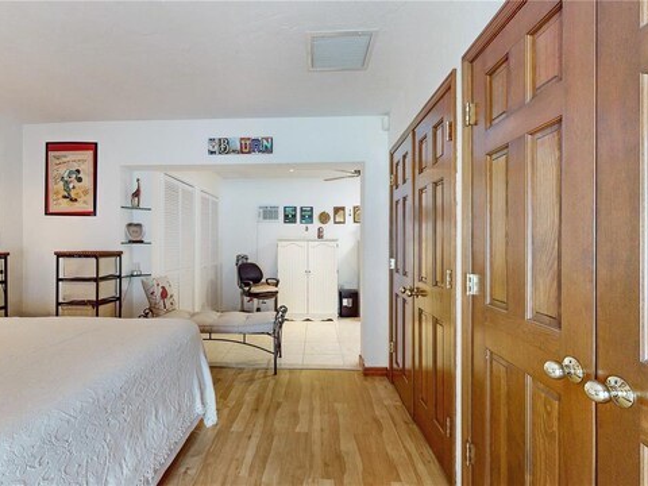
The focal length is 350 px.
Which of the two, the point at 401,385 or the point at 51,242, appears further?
the point at 51,242

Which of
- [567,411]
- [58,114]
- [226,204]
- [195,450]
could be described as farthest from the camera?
[226,204]

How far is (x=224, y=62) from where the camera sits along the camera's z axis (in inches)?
90.4

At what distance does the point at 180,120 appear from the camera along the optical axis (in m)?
3.35

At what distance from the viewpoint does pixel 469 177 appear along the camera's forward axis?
5.26ft

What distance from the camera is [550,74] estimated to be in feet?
3.55

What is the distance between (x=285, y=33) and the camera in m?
1.99

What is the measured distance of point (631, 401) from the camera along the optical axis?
808mm

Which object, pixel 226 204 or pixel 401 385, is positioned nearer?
pixel 401 385

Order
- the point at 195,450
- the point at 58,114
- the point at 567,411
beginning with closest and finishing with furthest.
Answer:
the point at 567,411, the point at 195,450, the point at 58,114

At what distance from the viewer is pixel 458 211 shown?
5.59 feet

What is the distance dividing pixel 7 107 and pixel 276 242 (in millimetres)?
3945

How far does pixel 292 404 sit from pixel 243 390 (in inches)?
19.0

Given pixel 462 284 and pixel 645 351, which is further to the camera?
pixel 462 284

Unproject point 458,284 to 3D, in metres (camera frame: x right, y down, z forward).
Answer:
(0.63, 0.19, 1.70)

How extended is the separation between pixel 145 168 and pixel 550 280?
141 inches

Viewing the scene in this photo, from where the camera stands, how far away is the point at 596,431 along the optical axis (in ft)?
3.03

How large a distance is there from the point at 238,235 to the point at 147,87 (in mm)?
3690

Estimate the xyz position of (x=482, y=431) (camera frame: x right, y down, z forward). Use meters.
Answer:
(0.64, 0.77, 1.48)

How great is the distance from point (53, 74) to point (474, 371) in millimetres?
3260

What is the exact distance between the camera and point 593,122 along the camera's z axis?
36.1 inches

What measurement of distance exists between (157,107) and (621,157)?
323cm

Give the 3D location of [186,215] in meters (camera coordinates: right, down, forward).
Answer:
(-1.91, -0.38, 4.66)
